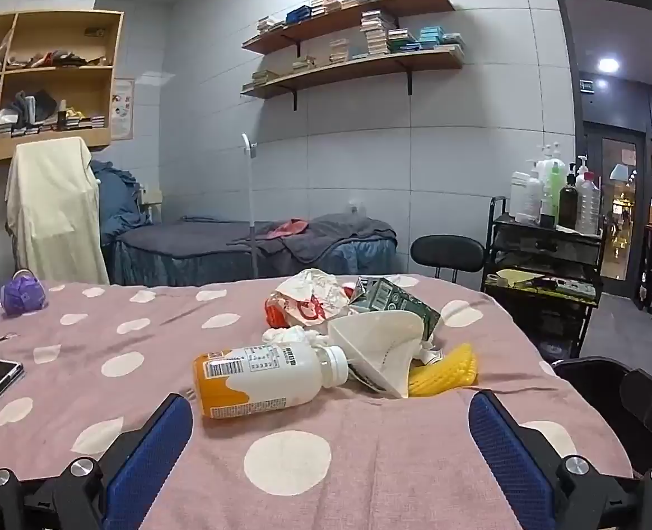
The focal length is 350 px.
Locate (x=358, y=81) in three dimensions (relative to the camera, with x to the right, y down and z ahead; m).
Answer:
(0.155, -0.926, 1.551)

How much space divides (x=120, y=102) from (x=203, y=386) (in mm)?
3167

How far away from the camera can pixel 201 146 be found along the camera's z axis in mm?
2390

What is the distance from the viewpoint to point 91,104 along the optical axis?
5.099ft

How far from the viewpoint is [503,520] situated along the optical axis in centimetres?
14.4

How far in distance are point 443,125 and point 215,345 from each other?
4.372ft

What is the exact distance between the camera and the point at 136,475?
68 millimetres

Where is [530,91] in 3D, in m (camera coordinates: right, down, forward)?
(0.819, -0.733, 1.092)

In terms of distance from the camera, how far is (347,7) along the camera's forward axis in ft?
4.205

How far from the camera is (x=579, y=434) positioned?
0.668 feet

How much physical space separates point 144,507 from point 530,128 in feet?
4.964

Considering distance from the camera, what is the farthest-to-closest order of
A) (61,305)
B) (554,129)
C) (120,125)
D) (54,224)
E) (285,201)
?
1. (120,125)
2. (285,201)
3. (54,224)
4. (554,129)
5. (61,305)

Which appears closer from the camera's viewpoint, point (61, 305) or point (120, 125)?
point (61, 305)

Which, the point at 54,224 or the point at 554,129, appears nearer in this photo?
the point at 554,129

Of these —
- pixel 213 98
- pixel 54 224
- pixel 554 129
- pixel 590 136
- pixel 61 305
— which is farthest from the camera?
pixel 590 136

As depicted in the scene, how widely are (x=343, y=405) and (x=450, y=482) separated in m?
0.133

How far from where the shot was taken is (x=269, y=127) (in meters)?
1.950

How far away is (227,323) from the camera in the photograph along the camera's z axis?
1.752 feet

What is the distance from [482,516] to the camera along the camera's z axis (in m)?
0.151

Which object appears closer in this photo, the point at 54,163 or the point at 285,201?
the point at 54,163

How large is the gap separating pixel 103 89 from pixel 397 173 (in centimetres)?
178.9

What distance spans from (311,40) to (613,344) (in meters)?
3.057

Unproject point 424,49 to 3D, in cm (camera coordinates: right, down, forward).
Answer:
(38.9, -88.8, 116.4)
